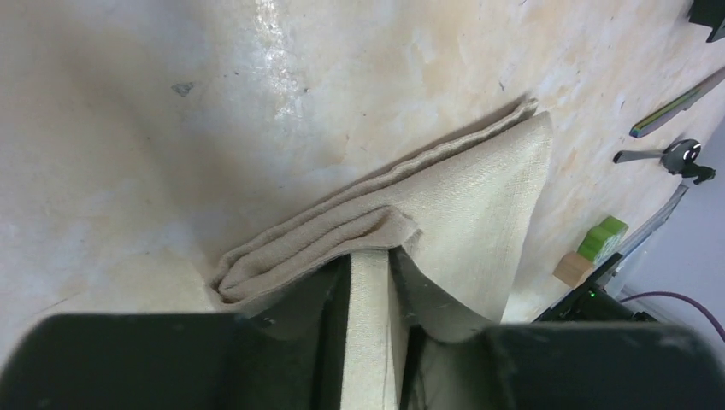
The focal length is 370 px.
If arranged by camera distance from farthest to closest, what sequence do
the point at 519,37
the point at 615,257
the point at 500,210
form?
1. the point at 615,257
2. the point at 500,210
3. the point at 519,37

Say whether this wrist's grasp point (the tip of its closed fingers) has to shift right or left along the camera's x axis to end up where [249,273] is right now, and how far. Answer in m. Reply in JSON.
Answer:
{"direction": "left", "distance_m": 0.040}

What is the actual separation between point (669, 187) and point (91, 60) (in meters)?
0.688

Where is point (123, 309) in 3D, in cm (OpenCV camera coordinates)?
(-7.3, 3.1, 10.9)

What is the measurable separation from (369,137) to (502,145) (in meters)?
0.071

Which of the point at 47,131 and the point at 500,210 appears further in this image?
the point at 500,210

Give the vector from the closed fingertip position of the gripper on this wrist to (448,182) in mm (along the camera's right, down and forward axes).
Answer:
(34, -29, 7)

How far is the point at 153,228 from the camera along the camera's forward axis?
0.101 metres

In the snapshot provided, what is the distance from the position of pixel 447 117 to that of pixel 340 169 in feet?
0.172

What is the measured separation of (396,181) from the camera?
0.495ft

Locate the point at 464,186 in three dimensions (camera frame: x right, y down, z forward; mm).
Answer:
(42, -8, 163)

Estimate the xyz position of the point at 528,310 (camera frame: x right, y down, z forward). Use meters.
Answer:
(0.184, 0.122, 0.423)

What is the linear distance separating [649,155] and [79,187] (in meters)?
0.445

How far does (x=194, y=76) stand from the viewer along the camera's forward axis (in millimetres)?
87

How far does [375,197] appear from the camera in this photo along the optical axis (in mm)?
141

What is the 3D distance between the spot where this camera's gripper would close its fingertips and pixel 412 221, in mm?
22

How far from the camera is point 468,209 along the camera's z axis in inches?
6.96

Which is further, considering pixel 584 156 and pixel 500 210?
pixel 584 156

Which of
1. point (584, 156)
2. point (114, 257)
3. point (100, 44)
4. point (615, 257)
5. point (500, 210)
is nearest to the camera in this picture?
point (100, 44)

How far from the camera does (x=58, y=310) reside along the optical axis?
3.81 inches

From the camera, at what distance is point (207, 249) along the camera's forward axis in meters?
0.115

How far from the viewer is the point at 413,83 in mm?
130

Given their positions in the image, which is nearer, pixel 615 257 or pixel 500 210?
pixel 500 210

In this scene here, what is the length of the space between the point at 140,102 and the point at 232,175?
1.20 inches

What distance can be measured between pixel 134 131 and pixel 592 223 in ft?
1.370

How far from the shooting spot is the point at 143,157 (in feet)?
0.294

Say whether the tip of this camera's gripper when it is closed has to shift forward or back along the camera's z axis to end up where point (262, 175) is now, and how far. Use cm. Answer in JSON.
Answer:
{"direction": "back", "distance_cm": 3.6}
